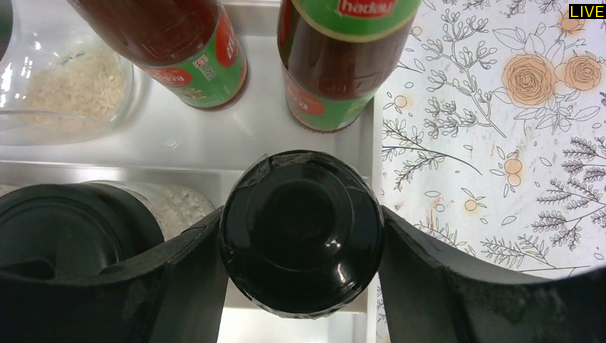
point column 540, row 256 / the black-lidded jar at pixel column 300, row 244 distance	20.9cm
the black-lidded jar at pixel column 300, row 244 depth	10.1cm
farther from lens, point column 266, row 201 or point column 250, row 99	point column 250, row 99
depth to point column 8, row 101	21.8cm
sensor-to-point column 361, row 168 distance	21.4cm
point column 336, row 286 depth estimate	10.1cm
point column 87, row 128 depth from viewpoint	21.7cm
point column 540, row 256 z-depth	21.8cm
